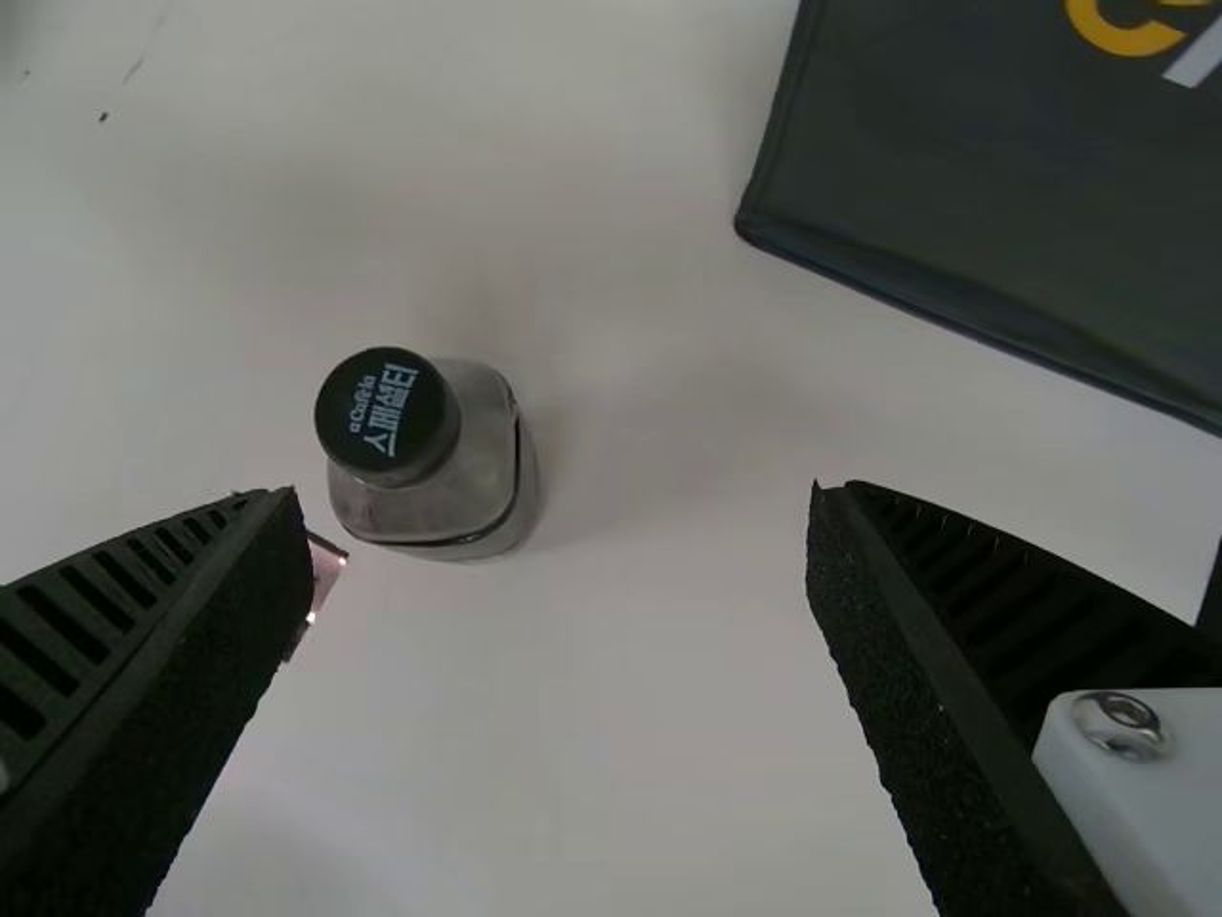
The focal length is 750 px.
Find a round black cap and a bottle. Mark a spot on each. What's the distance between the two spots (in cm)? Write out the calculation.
Round black cap: pixel (384, 409), depth ≈ 21.6 cm
Bottle: pixel (426, 440), depth ≈ 21.4 cm
Offset in the image plane ≈ 1.5 cm
Depth offset = 21.6 - 21.4 = 0.2 cm
Total distance = √(offset in the image plane² + depth offset²) = √(1.5² + 0.2²) = 1.5 cm
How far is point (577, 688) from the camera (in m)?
0.351
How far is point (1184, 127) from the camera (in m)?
0.227
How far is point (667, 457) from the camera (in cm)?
37.6
